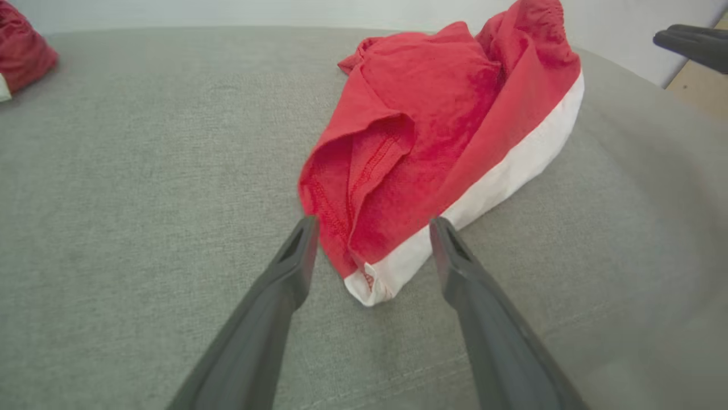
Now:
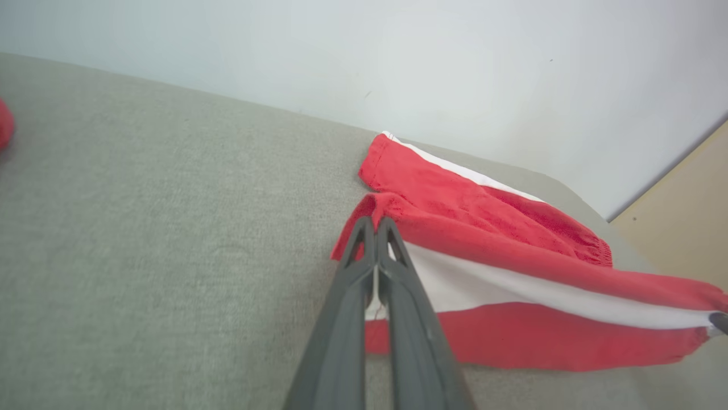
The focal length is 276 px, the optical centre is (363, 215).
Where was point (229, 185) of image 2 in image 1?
[218, 58]
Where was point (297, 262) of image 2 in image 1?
[276, 92]
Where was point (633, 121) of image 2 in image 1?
out of view
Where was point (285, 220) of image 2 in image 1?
[265, 71]
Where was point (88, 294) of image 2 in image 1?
[125, 118]
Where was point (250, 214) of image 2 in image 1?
[236, 71]
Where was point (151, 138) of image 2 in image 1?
[154, 43]
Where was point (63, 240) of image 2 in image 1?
[103, 96]
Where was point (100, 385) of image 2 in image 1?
[139, 157]
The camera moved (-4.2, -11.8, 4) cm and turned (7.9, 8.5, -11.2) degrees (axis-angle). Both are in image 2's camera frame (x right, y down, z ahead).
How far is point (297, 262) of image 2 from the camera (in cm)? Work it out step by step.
Match in image 1: (276, 92)
Lens distortion: small
With the camera's turn undone = (276, 92) rotated by (-7.9, -8.5, 11.2) degrees = (257, 112)
Parallax in y = 112 - 262 = -150 px
Pixels from centre = 112 - 215 = -103 px
Depth = (focal length * move down - pixels from centre * move ahead) / parallax = (276 * (-11.8) - (-103) * 4) / (-150) = (-3256.8 - (-412)) / (-150) = -2844.8 / (-150) = 19.0 cm
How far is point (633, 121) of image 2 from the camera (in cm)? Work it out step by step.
Match in image 1: out of view, so can't triangulate
Depth by eye ≈ 77.4 cm
